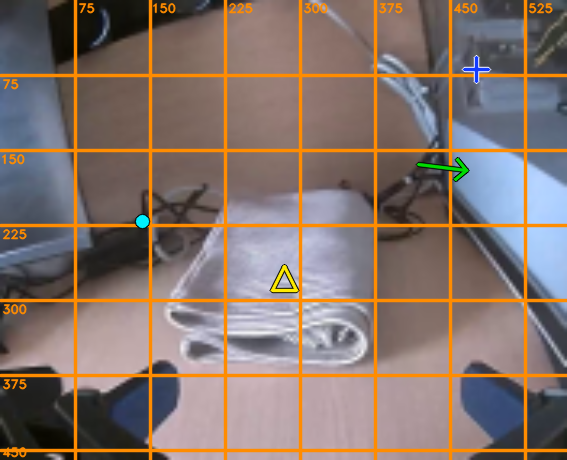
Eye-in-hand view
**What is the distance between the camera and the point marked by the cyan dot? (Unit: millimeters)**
About 582 mm.

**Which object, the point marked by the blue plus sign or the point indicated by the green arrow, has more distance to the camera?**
The point indicated by the green arrow.

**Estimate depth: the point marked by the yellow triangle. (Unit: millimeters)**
About 331 mm.

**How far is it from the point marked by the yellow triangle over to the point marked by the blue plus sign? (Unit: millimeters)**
About 240 mm.

